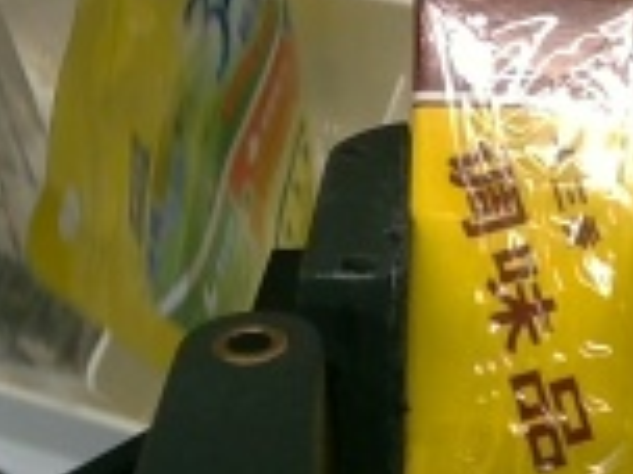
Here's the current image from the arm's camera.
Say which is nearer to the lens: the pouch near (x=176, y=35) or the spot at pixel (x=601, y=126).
The spot at pixel (x=601, y=126).

